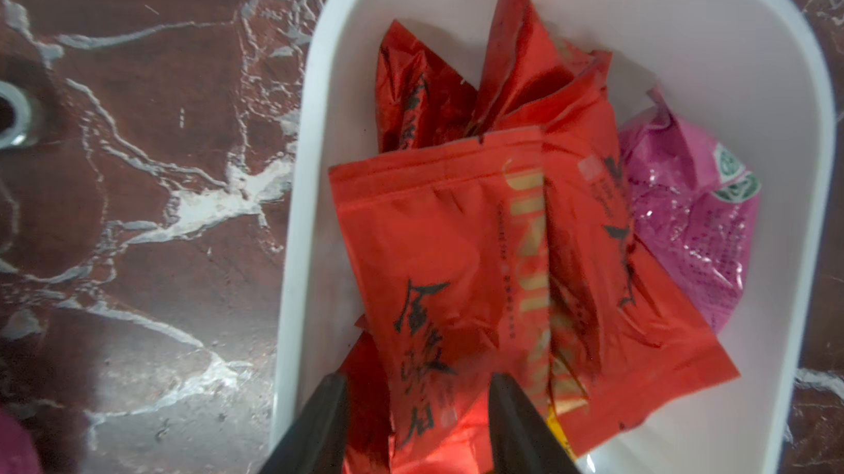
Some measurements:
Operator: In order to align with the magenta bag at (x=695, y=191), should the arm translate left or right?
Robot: Right
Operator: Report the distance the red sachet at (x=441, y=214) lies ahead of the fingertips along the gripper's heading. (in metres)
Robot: 0.014 m
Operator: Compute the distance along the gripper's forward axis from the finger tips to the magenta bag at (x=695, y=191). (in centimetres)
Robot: 4.0 cm
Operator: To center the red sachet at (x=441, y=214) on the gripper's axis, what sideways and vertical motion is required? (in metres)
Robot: Right by 0.005 m, up by 0.044 m
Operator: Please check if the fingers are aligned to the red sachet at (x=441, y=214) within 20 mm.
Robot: No
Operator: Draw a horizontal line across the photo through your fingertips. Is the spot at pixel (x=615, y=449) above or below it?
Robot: Below
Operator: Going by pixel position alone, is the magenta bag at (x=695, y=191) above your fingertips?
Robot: Yes
